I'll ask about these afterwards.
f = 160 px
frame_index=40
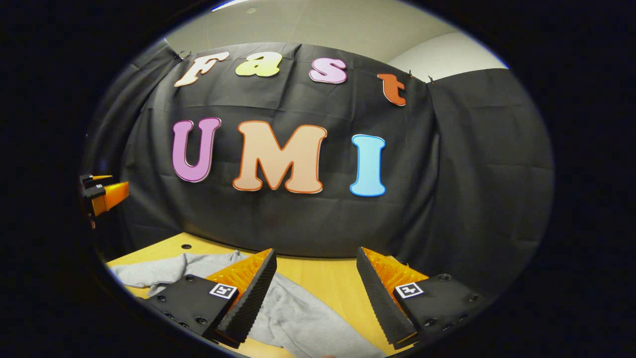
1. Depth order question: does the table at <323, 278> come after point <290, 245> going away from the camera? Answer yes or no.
no
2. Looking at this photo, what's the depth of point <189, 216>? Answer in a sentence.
Relative to the camera, point <189, 216> sits at a depth of 557 mm.
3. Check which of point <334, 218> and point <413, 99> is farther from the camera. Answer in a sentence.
Depth comparison of point <334, 218> and point <413, 99>: the farther is point <413, 99>.
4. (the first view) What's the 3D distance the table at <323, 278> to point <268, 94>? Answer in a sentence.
The segment joining the table at <323, 278> and point <268, 94> has a length of 911 mm.
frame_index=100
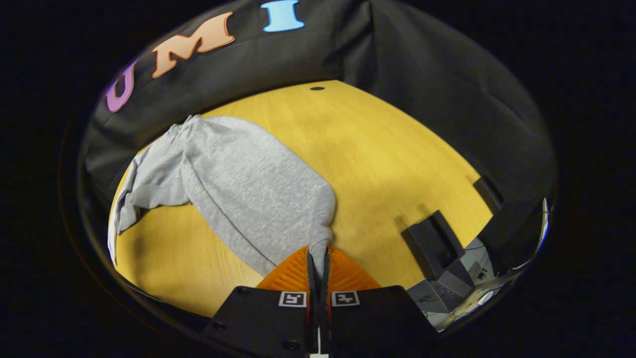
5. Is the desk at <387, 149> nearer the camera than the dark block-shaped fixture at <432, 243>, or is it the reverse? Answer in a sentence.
Of the desk at <387, 149> and the dark block-shaped fixture at <432, 243>, the camera is closer to the dark block-shaped fixture.
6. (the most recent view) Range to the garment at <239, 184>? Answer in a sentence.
Along the camera's viewing axis, the garment at <239, 184> is 211 mm out.
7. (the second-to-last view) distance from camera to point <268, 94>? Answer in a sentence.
Looking through the camera, point <268, 94> is about 606 mm away.
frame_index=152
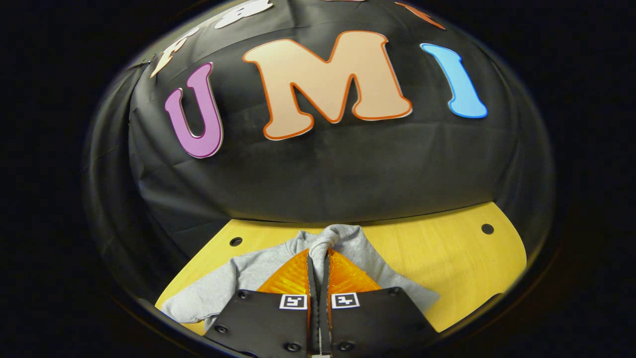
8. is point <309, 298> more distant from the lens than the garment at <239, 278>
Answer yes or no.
no
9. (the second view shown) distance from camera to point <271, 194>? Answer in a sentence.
Looking through the camera, point <271, 194> is about 196 mm away.
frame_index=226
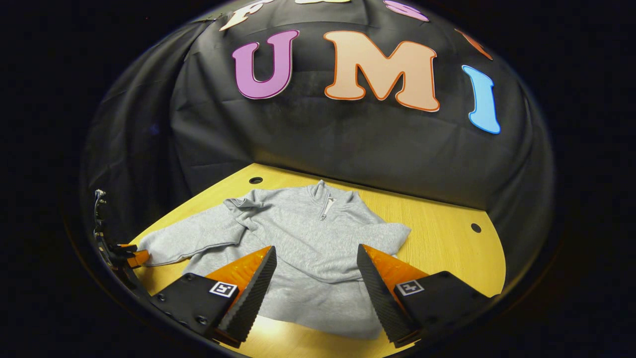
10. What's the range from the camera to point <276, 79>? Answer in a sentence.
The camera's distance to point <276, 79> comes out to 408 mm.
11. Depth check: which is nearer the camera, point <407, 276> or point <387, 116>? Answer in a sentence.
Depth-wise, of point <407, 276> and point <387, 116>, the nearer is point <407, 276>.
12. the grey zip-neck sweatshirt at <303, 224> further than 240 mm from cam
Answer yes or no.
yes
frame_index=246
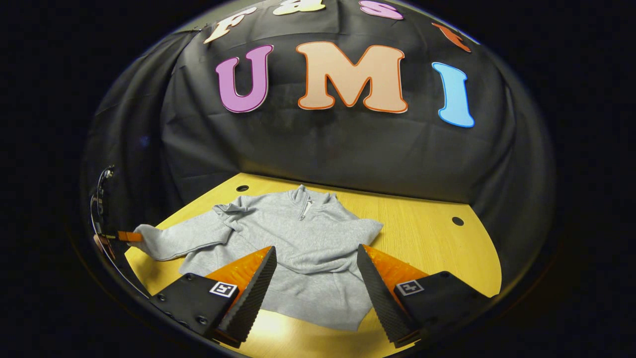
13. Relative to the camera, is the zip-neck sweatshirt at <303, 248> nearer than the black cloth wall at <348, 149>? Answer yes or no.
yes
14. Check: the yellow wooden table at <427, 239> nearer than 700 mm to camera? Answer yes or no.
yes
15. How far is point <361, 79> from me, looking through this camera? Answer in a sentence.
Measured from the camera, point <361, 79> is 400 mm away.
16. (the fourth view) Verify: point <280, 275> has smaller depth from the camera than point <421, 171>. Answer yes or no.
yes
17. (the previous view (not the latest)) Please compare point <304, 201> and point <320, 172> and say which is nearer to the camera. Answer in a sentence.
Between point <304, 201> and point <320, 172>, the one that comes first in depth is point <304, 201>.
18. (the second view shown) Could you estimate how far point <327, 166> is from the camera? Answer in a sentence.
In camera coordinates, point <327, 166> has a depth of 226 mm.
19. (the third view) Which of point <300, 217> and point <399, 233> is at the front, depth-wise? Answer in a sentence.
Checking point <300, 217> against point <399, 233>, the one with less depth is point <399, 233>.
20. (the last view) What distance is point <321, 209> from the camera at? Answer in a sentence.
Seen from the camera, point <321, 209> lies at a depth of 474 mm.
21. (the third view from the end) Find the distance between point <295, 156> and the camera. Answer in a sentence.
Point <295, 156> appears at a camera distance of 396 mm.
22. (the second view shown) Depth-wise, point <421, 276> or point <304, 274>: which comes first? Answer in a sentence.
Point <421, 276> and point <304, 274> differ in depth, and the closer of them is point <304, 274>.
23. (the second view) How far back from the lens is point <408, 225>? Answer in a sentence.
The range from the camera to point <408, 225> is 157 mm.
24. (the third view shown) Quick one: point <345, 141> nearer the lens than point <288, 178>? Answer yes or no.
yes
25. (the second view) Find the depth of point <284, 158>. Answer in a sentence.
The range from the camera to point <284, 158> is 233 mm.
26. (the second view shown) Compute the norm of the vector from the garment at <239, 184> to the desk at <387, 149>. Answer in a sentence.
From the garment at <239, 184> to the desk at <387, 149> it is 240 mm.
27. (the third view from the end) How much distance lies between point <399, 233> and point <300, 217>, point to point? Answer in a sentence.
The estimated distance from point <300, 217> to point <399, 233> is 309 mm.
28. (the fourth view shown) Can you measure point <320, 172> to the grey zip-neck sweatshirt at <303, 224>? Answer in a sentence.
The real-world distance between point <320, 172> and the grey zip-neck sweatshirt at <303, 224> is approximately 278 mm.
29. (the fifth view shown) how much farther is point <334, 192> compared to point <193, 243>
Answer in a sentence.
Subtracting the depth of point <193, 243> from that of point <334, 192> gives 315 mm.
